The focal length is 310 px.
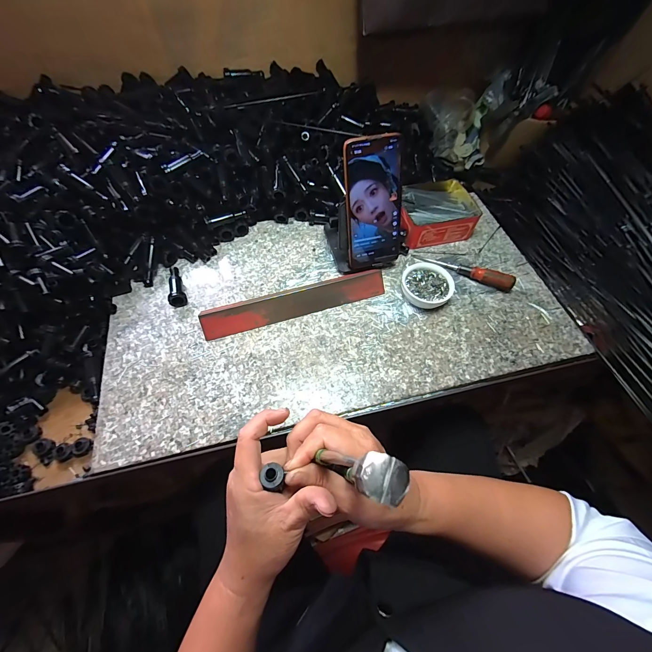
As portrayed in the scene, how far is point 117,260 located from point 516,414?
0.955 metres

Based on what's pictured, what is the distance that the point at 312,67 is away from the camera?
577 mm

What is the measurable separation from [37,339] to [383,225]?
473 millimetres

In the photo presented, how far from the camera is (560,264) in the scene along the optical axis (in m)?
0.508

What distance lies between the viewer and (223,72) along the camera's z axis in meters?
0.553

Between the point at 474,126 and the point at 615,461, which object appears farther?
the point at 615,461

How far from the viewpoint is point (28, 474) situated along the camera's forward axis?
347 millimetres

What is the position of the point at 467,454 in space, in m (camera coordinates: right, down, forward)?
(0.242, 0.219, 0.528)

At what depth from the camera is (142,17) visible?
1.595 ft

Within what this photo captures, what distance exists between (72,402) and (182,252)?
25.0 centimetres

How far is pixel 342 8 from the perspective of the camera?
52.2cm

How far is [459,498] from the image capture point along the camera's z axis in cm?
27.9

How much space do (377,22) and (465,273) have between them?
1.365 ft

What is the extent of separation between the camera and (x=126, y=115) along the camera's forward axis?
499 mm

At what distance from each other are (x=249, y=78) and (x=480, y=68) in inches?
19.44

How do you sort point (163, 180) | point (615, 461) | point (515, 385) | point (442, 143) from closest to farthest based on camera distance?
point (163, 180), point (442, 143), point (515, 385), point (615, 461)

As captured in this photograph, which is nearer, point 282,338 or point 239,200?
point 282,338

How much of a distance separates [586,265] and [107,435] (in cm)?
71.4

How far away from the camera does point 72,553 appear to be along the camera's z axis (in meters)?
0.931

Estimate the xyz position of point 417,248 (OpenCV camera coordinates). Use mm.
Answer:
(153, -129, 515)

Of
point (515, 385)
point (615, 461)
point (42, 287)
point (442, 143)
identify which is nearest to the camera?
point (42, 287)

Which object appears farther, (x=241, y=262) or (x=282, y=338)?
(x=241, y=262)

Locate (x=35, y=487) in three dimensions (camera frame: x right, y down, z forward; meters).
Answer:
(-0.321, 0.178, 0.342)
